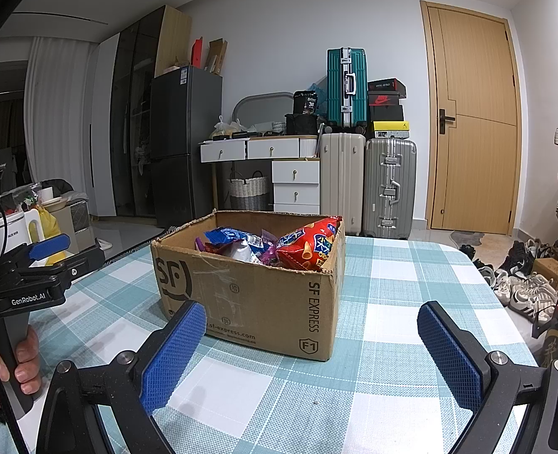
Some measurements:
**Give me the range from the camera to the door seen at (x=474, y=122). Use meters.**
1.61 metres.

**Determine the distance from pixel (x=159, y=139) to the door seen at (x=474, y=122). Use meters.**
2.82 metres.

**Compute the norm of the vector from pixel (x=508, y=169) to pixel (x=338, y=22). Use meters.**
2.07 metres.

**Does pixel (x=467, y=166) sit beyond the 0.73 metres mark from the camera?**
Yep.

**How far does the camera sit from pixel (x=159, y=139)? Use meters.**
2.09 metres.

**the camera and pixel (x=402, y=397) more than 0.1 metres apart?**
Yep.

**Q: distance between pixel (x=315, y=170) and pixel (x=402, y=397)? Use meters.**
1.67 metres.

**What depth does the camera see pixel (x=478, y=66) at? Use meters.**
1.43 metres.

